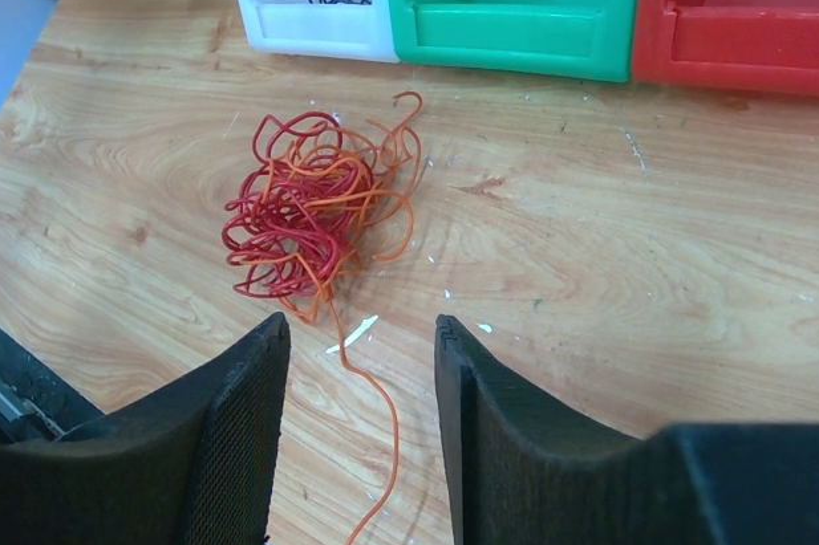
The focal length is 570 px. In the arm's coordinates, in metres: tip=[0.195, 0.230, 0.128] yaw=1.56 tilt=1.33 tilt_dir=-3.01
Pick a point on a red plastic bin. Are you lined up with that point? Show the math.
Red plastic bin: pixel (815, 19)
Spot straight below the gripper: (508, 403)
Error right in the image ≈ 0.133 m
Error up in the image ≈ 0.107 m
Image right, in the arm's axes = (cos(yaw), sin(yaw)) = (cos(1.56), sin(1.56)) = (0.011, 1.000)
Image up, in the arm's axes = (-sin(yaw), cos(yaw)) = (-1.000, 0.011)
Move = error right × image right + error up × image up = 0.133 × (0.011, 1.000) + 0.107 × (-1.000, 0.011) = (-0.106, 0.134) m
Target = tip + move = (0.195, 0.230) + (-0.106, 0.134) = (0.089, 0.364) m
Distance to move = √((-0.106)² + 0.134²) = 0.171 m
Lined up (within 0.02 m)? 0.171 ≥ 0.02, so no
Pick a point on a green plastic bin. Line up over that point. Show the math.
Green plastic bin: pixel (502, 5)
Spot straight below the gripper: (508, 403)
Error right in the image ≈ 0.029 m
Error up in the image ≈ 0.166 m
Image right, in the arm's axes = (cos(yaw), sin(yaw)) = (cos(1.56), sin(1.56)) = (0.011, 1.000)
Image up, in the arm's axes = (-sin(yaw), cos(yaw)) = (-1.000, 0.011)
Move = error right × image right + error up × image up = 0.029 × (0.011, 1.000) + 0.166 × (-1.000, 0.011) = (-0.166, 0.031) m
Target = tip + move = (0.195, 0.230) + (-0.166, 0.031) = (0.029, 0.261) m
Distance to move = √((-0.166)² + 0.031²) = 0.169 m
Already lined up (within 0.02 m)? 0.169 ≥ 0.02, so no
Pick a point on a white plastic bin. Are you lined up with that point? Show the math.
White plastic bin: pixel (339, 29)
Spot straight below the gripper: (508, 403)
Error right in the image ≈ -0.065 m
Error up in the image ≈ 0.205 m
Image right, in the arm's axes = (cos(yaw), sin(yaw)) = (cos(1.56), sin(1.56)) = (0.011, 1.000)
Image up, in the arm's axes = (-sin(yaw), cos(yaw)) = (-1.000, 0.011)
Move = error right × image right + error up × image up = -0.065 × (0.011, 1.000) + 0.205 × (-1.000, 0.011) = (-0.206, -0.063) m
Target = tip + move = (0.195, 0.230) + (-0.206, -0.063) = (-0.011, 0.167) m
Distance to move = √((-0.206)² + (-0.063)²) = 0.215 m
Lined up (within 0.02 m)? 0.215 ≥ 0.02, so no
